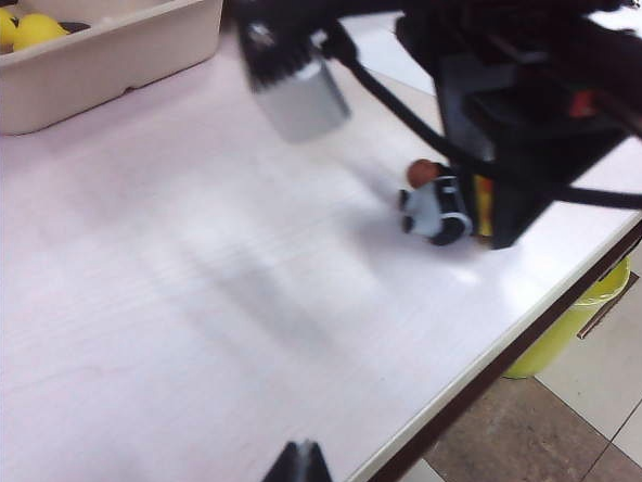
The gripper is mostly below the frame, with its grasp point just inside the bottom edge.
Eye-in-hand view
[request] How close are the fingertips to the box at (104, 60), distance-wise?
A: 245 mm
B: 388 mm
C: 615 mm
D: 154 mm
[reply] A
